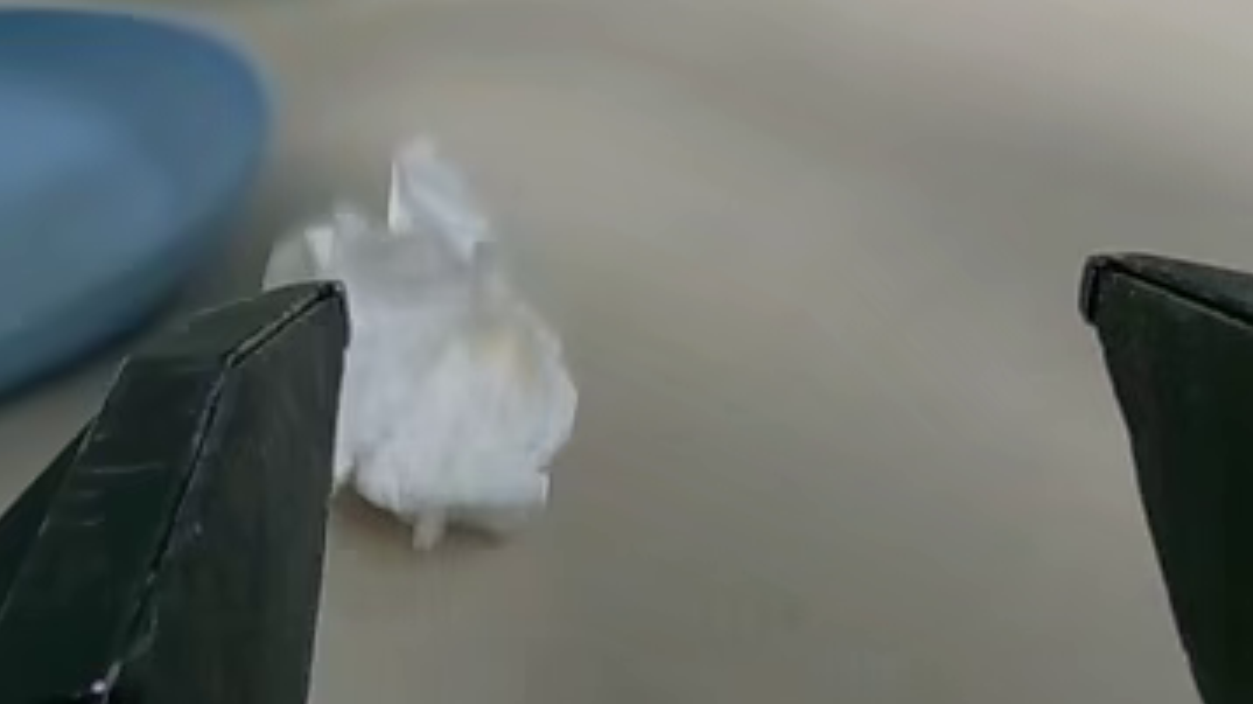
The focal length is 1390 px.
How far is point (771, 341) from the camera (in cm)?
28.9
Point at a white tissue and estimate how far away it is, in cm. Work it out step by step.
Position in the image: (460, 387)
Endpoints: (333, 213), (515, 528)
Span in pixels = √((515 - 333)² + (528 - 213)²) = 364 px
Physical span ≈ 6.9 cm
Depth = focal length · physical span / span in pixels = 1390 · 6.9 / 364 = 26.3 cm
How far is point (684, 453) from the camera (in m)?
0.26
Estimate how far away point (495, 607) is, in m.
0.23
